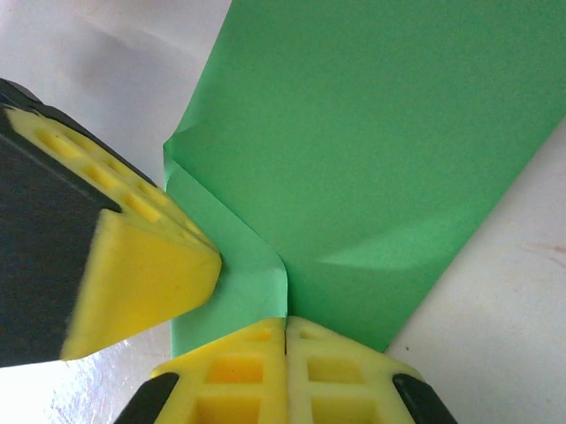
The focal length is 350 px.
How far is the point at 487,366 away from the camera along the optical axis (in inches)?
2.87

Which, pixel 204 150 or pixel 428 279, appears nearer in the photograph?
pixel 428 279

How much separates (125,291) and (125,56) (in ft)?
0.369

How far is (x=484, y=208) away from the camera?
0.248 feet

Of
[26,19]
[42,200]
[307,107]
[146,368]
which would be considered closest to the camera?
[42,200]

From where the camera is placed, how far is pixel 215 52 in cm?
11.9

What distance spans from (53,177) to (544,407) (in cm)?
10.6

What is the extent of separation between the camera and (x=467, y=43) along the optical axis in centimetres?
8.0

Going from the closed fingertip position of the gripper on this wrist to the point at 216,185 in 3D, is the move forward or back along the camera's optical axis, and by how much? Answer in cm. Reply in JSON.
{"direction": "forward", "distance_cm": 2.0}

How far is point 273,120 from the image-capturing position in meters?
0.105

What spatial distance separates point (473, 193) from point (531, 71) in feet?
0.092

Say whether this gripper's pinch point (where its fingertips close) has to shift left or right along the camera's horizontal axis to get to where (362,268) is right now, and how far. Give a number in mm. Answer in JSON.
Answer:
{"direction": "right", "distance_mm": 19}

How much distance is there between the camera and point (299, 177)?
0.324ft

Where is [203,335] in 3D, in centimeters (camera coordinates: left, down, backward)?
(2.5, 4.0, -11.1)

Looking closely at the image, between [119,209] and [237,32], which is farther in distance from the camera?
[237,32]

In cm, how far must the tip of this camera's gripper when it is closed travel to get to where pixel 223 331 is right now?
2.4

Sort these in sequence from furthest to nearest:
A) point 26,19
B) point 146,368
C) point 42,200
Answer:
point 26,19 → point 146,368 → point 42,200

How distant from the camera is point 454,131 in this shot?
0.262ft

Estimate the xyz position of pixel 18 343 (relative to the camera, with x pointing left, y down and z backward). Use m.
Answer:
(0.054, 0.027, -0.071)

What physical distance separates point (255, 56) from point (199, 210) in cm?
5.3

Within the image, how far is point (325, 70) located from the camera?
9.8cm

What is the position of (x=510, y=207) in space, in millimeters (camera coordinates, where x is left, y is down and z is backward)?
(-49, -1, -73)

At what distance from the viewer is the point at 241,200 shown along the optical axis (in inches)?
4.27

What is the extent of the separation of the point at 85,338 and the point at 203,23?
10.8 centimetres

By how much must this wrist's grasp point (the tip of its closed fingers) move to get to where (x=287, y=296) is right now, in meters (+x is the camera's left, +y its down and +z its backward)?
(0.000, -0.010, -0.004)

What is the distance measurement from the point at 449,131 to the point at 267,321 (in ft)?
0.207
